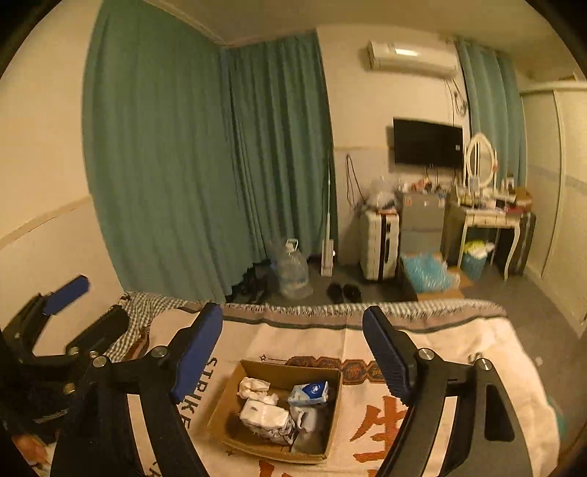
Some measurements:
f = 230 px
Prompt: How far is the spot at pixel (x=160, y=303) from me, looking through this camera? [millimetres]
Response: 752

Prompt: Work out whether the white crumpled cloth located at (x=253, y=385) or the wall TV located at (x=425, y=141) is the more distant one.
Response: wall TV

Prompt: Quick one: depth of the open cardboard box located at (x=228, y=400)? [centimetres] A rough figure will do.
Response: 36

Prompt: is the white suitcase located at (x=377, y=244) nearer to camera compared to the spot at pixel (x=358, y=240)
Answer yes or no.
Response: yes

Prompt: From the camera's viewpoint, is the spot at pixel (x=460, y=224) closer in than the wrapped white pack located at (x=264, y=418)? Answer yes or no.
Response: no

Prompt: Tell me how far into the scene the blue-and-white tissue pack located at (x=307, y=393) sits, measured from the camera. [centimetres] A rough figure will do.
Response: 36

